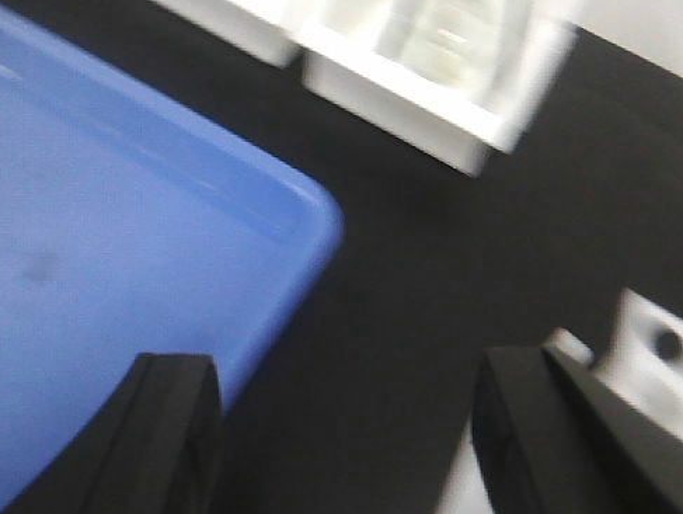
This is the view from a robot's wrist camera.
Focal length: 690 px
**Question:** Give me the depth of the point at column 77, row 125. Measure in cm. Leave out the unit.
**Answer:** 43.3

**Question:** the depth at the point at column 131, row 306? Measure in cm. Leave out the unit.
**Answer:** 37.3

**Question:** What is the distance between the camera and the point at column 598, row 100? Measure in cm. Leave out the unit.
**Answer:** 60.3

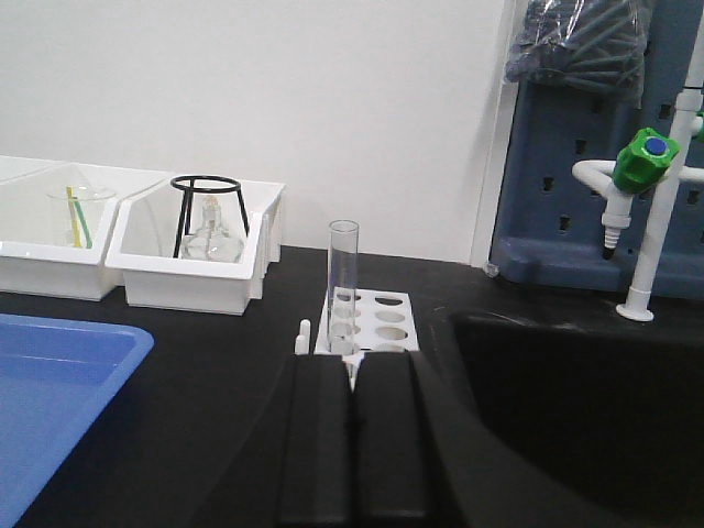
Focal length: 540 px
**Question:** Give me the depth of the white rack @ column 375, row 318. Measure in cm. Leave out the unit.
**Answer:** 40.3

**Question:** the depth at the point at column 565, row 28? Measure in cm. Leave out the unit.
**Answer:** 66.3

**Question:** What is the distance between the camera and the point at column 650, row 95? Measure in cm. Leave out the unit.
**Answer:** 73.5

